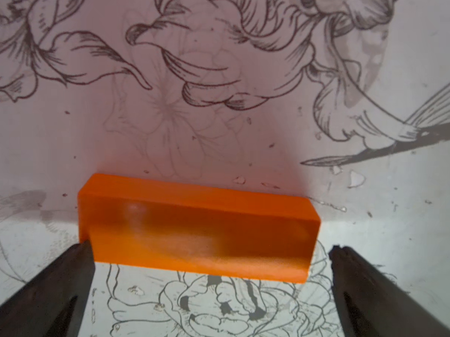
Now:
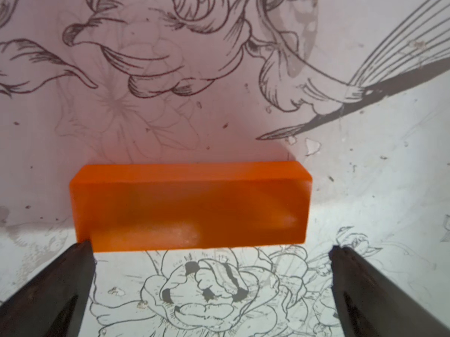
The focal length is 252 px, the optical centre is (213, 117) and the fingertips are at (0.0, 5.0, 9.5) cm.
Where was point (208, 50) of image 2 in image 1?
[268, 68]
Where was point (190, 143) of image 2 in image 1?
[233, 157]
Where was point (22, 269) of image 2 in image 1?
[49, 254]
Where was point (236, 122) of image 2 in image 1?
[283, 143]
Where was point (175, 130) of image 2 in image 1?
[221, 142]
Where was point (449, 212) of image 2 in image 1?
out of view
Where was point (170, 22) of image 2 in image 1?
[235, 35]
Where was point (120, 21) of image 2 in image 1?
[184, 27]
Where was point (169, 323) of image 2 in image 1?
[182, 329]
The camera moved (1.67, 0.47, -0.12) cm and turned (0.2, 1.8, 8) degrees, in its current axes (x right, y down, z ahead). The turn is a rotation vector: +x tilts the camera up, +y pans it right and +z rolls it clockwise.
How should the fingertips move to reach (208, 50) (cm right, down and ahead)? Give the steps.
Same point in image 1: (268, 68)
Lens distortion: small
Without the rotation = (268, 68) rotated by (-0.2, -1.8, -8) degrees = (253, 63)
Disparity in x = 253 - 208 = 45 px
Pixels from centre = 253 - 213 = 40 px
Depth = (focal length * move right - pixels from centre * move ahead) / disparity = (252 * 1.67 - 40 * (-0.12)) / 45 = (420.84 - (-4.8)) / 45 = 425.64 / 45 = 9.5 cm
Right of the camera = (x - centre x) * depth / focal length = (208 - 213) * 9.5 / 252 = -0.2 cm
Down from the camera = (y - centre y) * depth / focal length = (50 - 117) * 9.5 / 252 = -2.5 cm
From the fingertips = (right, down, depth) - fingertips = (-0.2, -2.5, 9.5) - (0.0, 5.0, 9.5) = (-0.2, -7.5, 0.0) cm
Would closing now pinch that exact spot? no
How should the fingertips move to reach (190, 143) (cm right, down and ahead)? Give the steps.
Same point in image 1: (233, 157)
Lens distortion: small
Without the rotation = (233, 157) rotated by (-0.2, -1.8, -8) degrees = (231, 155)
Disparity in x = 231 - 190 = 41 px
Pixels from centre = 231 - 213 = 18 px
Depth = (focal length * move right - pixels from centre * move ahead) / disparity = (252 * 1.67 - 18 * (-0.12)) / 41 = (420.84 - (-2.16)) / 41 = 423 / 41 = 10.3 cm
Right of the camera = (x - centre x) * depth / focal length = (190 - 213) * 10.3 / 252 = -0.9 cm
Down from the camera = (y - centre y) * depth / focal length = (143 - 117) * 10.3 / 252 = 1.1 cm
From the fingertips = (right, down, depth) - fingertips = (-0.9, 1.1, 10.3) - (0.0, 5.0, 9.5) = (-0.9, -3.9, 0.8) cm
Would closing now pinch that exact spot? no
